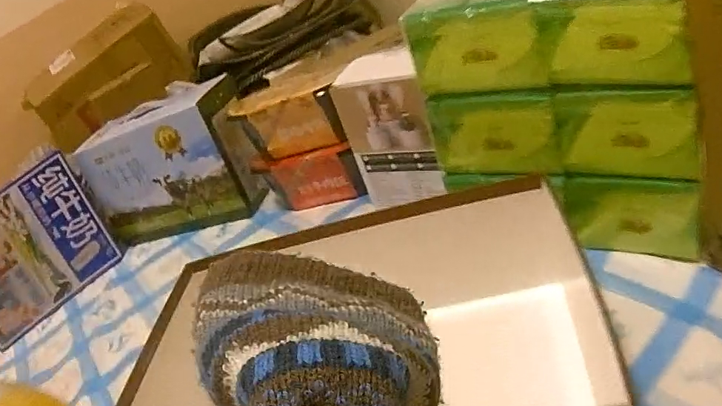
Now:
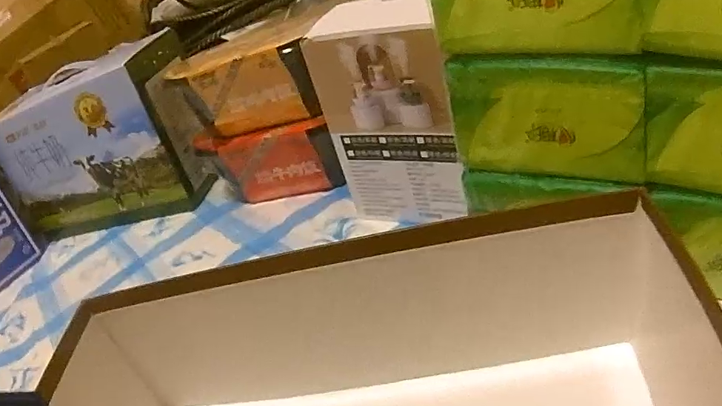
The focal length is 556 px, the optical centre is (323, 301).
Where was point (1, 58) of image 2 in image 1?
[68, 94]
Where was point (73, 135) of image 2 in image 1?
[153, 159]
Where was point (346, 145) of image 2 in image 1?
[365, 162]
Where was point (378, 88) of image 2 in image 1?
[384, 120]
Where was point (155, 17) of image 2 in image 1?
[204, 58]
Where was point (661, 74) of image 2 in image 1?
[563, 98]
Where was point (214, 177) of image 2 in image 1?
[266, 191]
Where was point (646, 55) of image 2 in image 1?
[553, 86]
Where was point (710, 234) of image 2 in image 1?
[615, 204]
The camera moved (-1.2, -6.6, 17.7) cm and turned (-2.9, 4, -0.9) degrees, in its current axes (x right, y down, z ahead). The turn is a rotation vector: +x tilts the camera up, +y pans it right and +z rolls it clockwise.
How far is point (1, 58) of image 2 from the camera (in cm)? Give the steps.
Match in image 1: (68, 94)
Lens distortion: too large to triangulate
Estimated depth ≈ 103.1 cm
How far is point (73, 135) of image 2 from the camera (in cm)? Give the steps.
Match in image 1: (153, 159)
Lens distortion: too large to triangulate
Estimated depth ≈ 61.3 cm
